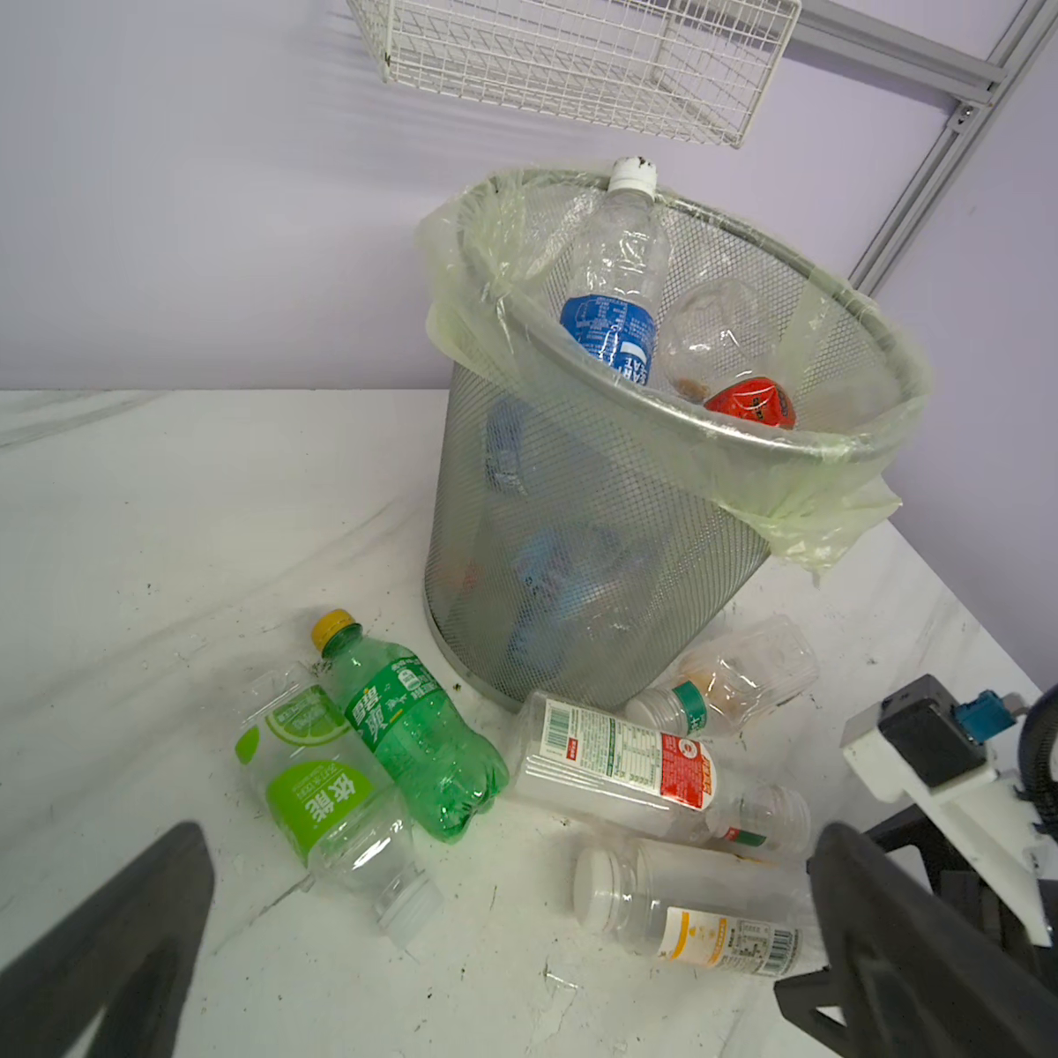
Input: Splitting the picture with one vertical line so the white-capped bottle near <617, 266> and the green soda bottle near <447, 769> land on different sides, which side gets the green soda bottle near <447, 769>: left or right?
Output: left
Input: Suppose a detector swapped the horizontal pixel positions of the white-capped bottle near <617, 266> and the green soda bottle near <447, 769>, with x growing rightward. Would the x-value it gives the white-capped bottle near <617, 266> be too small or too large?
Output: too small
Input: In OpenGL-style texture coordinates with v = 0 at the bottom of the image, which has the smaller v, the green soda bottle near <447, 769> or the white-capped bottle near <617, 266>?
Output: the green soda bottle
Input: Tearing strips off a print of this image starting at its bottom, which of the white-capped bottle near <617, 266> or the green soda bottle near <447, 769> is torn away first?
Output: the green soda bottle
